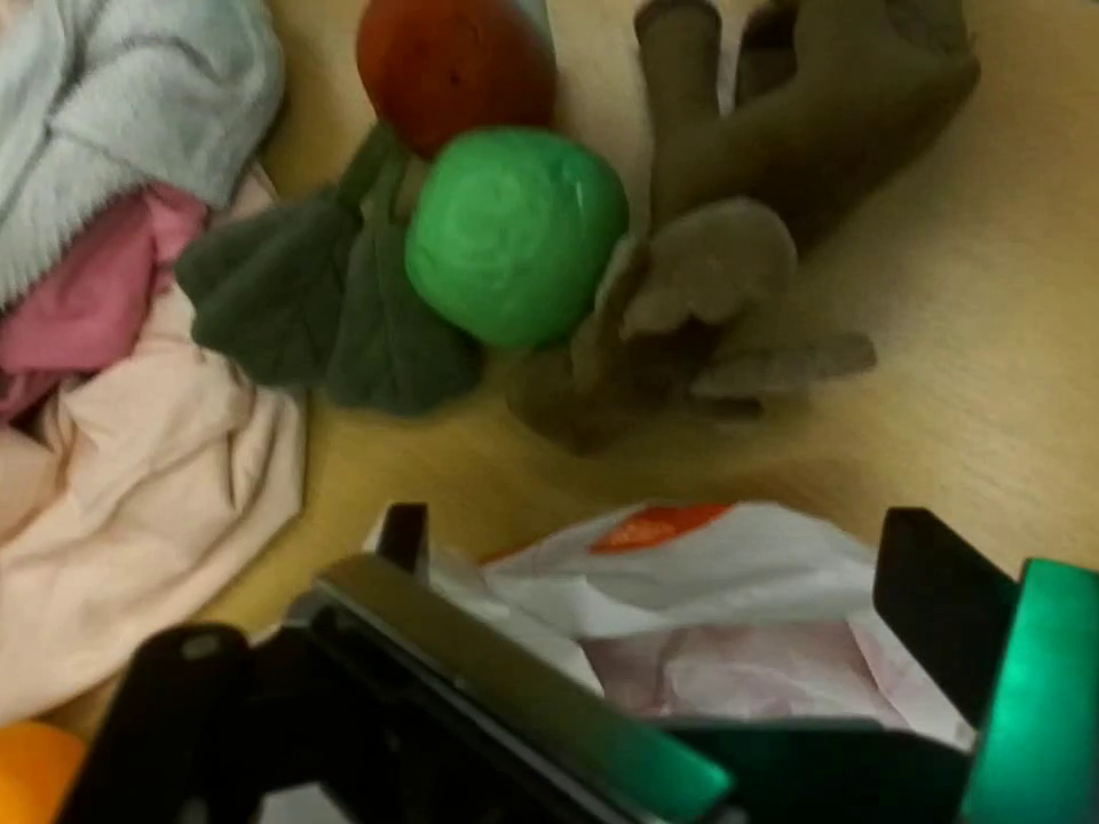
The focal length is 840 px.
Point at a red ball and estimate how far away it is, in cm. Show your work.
Location: (456, 58)
Edges: (362, 78), (555, 78)
Size in pixels = 555 - 362 = 193 px
Physical size ≈ 7.6 cm
Distance from the camera = focal length · physical size / size in pixels = 840 · 7.6 / 193 = 33.1 cm
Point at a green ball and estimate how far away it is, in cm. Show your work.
Location: (518, 230)
Edges: (470, 333), (556, 136)
Size in pixels = √((556 - 470)² + (333 - 136)²) = 215 px
Physical size ≈ 7.4 cm
Distance from the camera = focal length · physical size / size in pixels = 840 · 7.4 / 215 = 28.9 cm
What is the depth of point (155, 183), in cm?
33.6
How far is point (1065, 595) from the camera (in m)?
0.110
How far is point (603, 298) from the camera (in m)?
0.275
